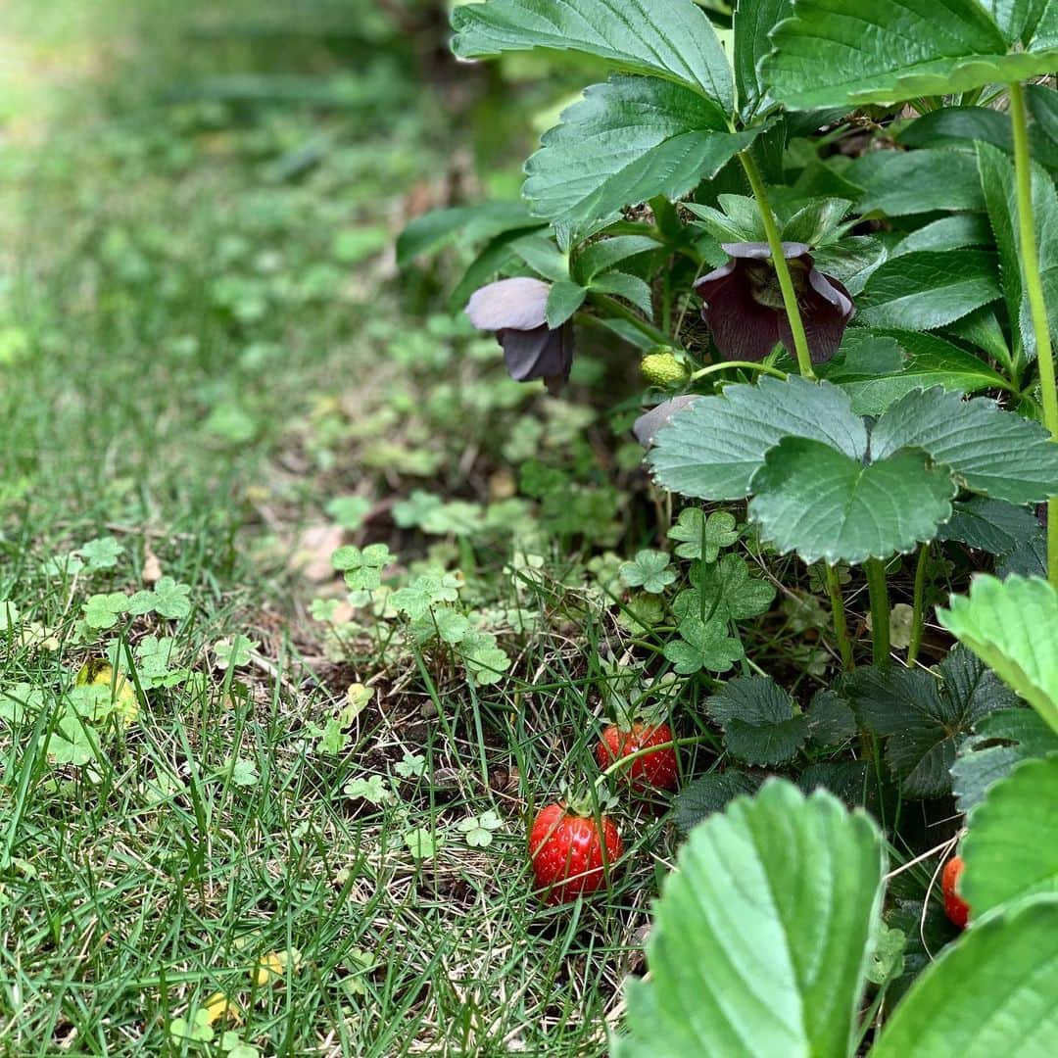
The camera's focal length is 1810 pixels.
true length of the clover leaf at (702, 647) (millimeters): 26
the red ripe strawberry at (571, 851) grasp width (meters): 0.029
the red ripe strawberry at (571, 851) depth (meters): 0.583
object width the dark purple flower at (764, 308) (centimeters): 5.4
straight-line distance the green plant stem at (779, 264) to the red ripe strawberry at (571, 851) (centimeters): 19.9
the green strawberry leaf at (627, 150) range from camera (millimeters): 572
